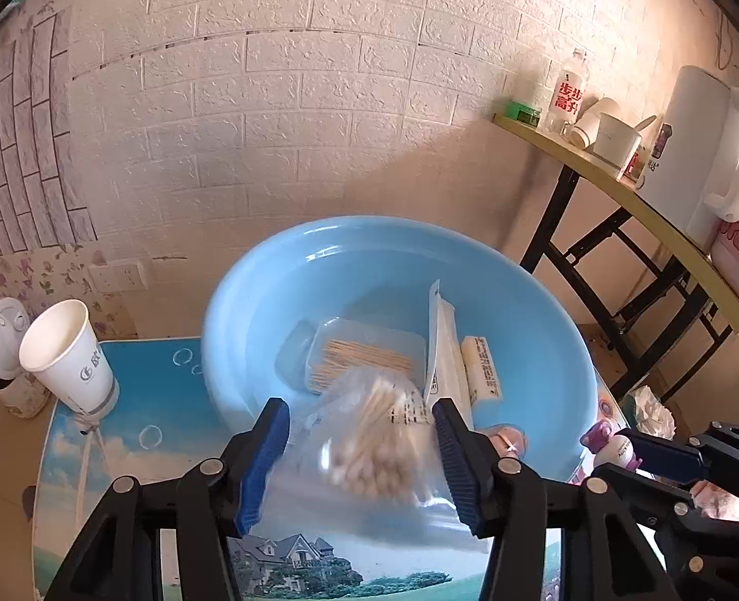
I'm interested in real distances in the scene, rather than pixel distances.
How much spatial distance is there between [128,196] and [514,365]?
73.9 cm

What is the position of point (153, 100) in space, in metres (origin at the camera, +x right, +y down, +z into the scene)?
(-0.390, -0.381, 0.394)

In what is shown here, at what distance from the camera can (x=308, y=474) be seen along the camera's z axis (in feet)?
0.329

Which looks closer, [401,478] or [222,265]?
[401,478]

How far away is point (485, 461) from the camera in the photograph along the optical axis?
0.243 ft

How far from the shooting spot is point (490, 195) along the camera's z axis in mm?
682

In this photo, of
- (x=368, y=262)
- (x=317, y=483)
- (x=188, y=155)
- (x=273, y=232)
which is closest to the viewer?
(x=317, y=483)

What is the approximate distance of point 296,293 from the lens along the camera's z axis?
9.81 inches

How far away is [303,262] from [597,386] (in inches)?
13.78

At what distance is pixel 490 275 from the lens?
26.7 cm

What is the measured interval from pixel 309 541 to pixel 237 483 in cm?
13.9

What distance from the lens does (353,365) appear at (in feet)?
0.831

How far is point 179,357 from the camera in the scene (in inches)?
9.64

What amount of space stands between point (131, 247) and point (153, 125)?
0.300 metres

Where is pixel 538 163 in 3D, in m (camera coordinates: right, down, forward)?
(0.405, -0.336, 0.633)

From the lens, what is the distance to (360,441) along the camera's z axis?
0.377 feet

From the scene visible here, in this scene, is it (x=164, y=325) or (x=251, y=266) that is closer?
(x=251, y=266)

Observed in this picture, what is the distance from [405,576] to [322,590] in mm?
54

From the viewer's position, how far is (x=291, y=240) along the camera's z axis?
237 mm

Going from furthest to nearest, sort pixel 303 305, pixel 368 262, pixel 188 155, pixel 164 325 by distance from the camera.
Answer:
pixel 164 325
pixel 188 155
pixel 368 262
pixel 303 305

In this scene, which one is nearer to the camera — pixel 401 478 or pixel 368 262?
pixel 401 478

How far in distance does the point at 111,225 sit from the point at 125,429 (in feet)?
1.945

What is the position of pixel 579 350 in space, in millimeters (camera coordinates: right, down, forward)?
(149, 32, 187)
